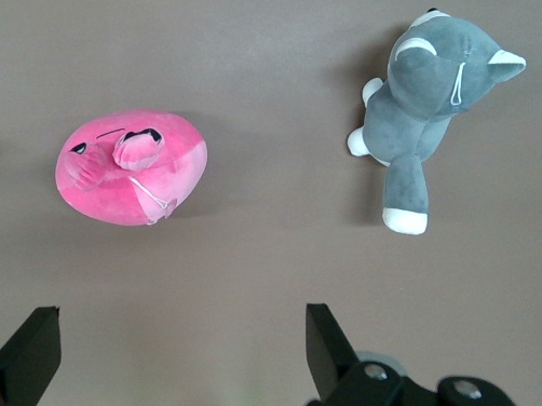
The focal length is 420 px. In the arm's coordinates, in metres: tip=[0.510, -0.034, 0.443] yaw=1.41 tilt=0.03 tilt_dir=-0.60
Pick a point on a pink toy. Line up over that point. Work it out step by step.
Pink toy: pixel (130, 164)
Going straight down, the gripper lands at: (202, 167)
Error right in the picture ≈ -0.070 m
Error up in the picture ≈ 0.020 m
Picture right, in the arm's axes = (cos(yaw), sin(yaw)) = (cos(1.41), sin(1.41)) = (0.160, 0.987)
Picture up, in the arm's axes = (-sin(yaw), cos(yaw)) = (-0.987, 0.160)
Move = error right · picture right + error up · picture up = -0.070 · (0.160, 0.987) + 0.020 · (-0.987, 0.160) = (-0.031, -0.066) m
Goal = tip + move = (0.510, -0.034) + (-0.031, -0.066) = (0.479, -0.100) m
Distance to move = √((-0.031)² + (-0.066)²) = 0.073 m
Lined up to begin with (within 0.02 m)? 0.073 ≥ 0.02, so no
